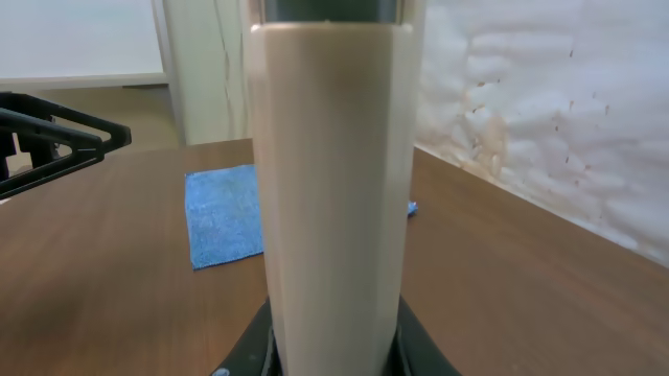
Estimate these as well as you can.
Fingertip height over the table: 17.5 cm
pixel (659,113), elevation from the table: 15.8 cm
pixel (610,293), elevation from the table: 0.0 cm
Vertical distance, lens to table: 24.6 cm
